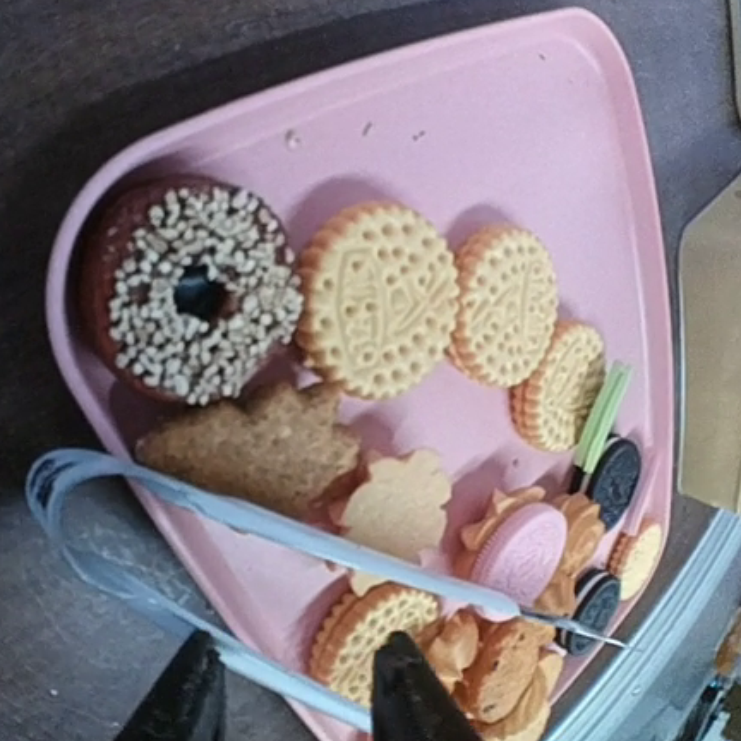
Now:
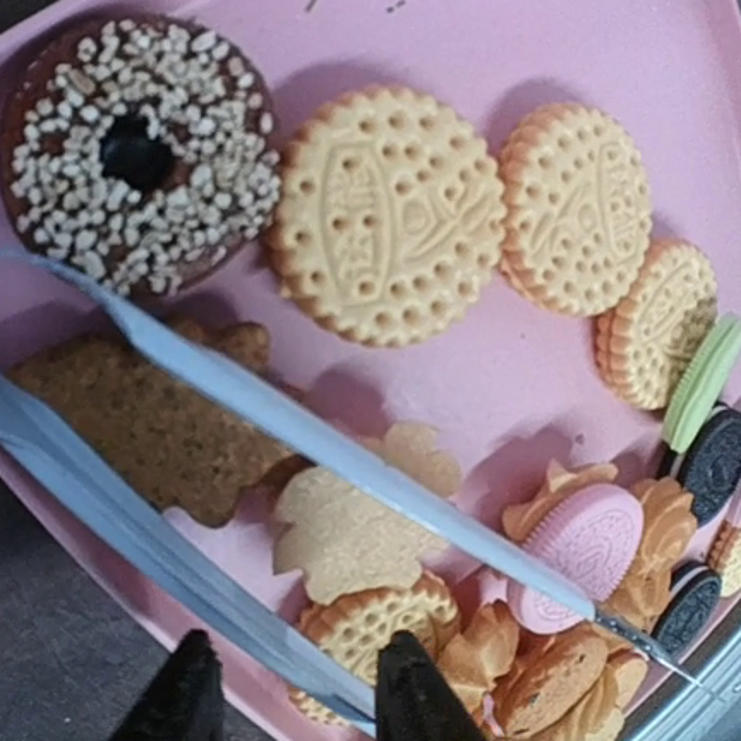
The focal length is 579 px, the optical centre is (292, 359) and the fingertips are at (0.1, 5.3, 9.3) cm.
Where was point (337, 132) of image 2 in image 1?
[347, 242]
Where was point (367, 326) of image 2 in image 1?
[369, 385]
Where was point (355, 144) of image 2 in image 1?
[360, 250]
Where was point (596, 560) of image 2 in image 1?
[533, 561]
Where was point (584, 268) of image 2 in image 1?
[503, 348]
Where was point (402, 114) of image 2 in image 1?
[390, 224]
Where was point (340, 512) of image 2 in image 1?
[378, 518]
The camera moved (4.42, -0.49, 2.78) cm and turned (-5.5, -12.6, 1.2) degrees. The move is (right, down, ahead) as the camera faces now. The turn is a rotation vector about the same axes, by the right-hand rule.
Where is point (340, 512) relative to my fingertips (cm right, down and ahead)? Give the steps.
In image 1: (378, 518)
Lens distortion: small
Without the rotation = (378, 518) rotated by (5.5, 12.6, -1.2) degrees = (514, 464)
Disparity in x = 514 − 340 = 174 px
Pixels from centre = 514 − 292 = 222 px
Depth = (focal length × move right − pixels from centre × move ahead) ÷ disparity = (579 × 4.42 − 222 × 2.78) ÷ 174 = (2559.18 − 617.16) ÷ 174 = 1942.02 ÷ 174 = 11.2 cm
Right of the camera = (x − centre x) × depth ÷ focal length = (340 − 292) × 11.2 ÷ 579 = 0.9 cm
Down from the camera = (y − centre y) × depth ÷ focal length = (512 − 359) × 11.2 ÷ 579 = 3.0 cm
From the fingertips = (right, down, depth) − fingertips = (0.9, 3.0, 11.2) − (0.1, 5.3, 9.3) = (0.8, -2.3, 1.9) cm
Between the fingers? no
